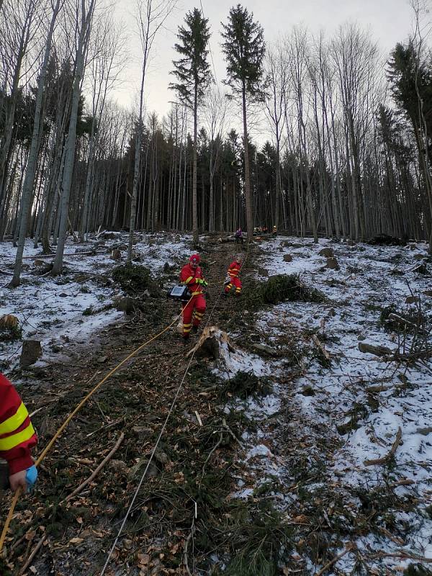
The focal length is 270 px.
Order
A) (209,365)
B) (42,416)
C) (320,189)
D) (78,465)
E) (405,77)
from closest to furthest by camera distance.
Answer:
(78,465), (42,416), (209,365), (405,77), (320,189)

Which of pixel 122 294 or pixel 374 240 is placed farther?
pixel 374 240

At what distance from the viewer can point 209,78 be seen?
17.3 metres

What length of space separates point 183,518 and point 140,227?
37.8 meters

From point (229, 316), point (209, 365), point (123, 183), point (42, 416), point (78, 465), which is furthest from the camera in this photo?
point (123, 183)

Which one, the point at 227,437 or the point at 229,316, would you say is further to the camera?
the point at 229,316

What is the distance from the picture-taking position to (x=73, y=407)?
3920 millimetres

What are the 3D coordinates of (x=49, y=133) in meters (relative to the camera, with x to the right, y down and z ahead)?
(-11.30, -10.47, 18.62)

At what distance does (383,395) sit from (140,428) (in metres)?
3.51

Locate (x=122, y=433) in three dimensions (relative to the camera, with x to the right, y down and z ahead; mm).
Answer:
(-1202, 1856, 3514)

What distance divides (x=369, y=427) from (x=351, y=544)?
5.19 feet

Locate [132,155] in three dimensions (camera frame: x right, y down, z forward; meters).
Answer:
(-10.38, -16.36, 34.00)

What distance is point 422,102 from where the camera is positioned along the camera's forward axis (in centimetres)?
1309

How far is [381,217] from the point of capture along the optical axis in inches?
1256

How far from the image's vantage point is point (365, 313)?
7.38 metres

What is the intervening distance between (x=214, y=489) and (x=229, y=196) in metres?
37.0

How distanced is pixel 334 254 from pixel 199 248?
313 inches

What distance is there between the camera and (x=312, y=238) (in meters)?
22.8

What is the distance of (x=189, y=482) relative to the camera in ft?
9.20

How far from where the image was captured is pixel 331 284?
1005 cm

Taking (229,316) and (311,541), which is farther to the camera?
(229,316)

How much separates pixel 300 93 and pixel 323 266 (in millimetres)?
15667

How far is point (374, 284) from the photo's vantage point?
32.2 feet
